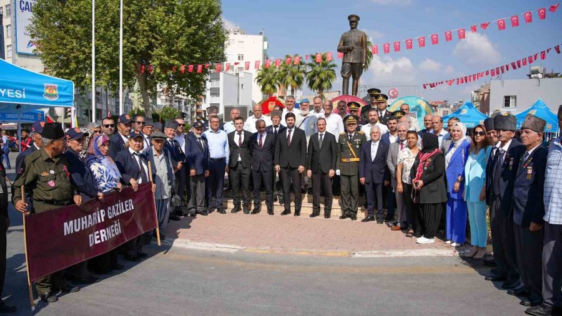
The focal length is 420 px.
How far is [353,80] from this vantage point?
14.1 meters

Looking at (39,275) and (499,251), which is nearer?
(39,275)

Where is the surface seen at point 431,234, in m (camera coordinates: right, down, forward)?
(2.72, 1.38, 7.70)

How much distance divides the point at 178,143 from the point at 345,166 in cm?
380

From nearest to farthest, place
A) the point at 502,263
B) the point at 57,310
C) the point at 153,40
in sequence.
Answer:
the point at 57,310 → the point at 502,263 → the point at 153,40

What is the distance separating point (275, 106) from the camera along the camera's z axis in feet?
42.8

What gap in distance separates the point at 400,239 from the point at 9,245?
710 cm

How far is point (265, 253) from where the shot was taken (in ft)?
23.7

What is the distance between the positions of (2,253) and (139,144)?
2574mm

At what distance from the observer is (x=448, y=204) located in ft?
25.0

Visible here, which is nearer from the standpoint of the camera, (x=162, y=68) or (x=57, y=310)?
(x=57, y=310)

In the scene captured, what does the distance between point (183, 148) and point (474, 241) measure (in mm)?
6629

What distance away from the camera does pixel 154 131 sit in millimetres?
7789

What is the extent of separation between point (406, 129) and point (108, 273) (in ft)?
19.9

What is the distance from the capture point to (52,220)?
5.12 metres

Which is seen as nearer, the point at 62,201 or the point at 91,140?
the point at 62,201

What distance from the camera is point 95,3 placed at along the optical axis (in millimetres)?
26438

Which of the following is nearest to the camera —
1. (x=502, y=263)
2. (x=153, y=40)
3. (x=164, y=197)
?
(x=502, y=263)

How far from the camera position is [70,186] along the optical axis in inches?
210

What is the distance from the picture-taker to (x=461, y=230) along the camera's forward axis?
7.35 meters

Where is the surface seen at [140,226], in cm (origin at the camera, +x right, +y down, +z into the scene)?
(-228, 111, 686)

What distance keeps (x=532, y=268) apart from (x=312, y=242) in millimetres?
3614

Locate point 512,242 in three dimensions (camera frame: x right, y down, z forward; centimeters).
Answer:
(311, 114, 570)
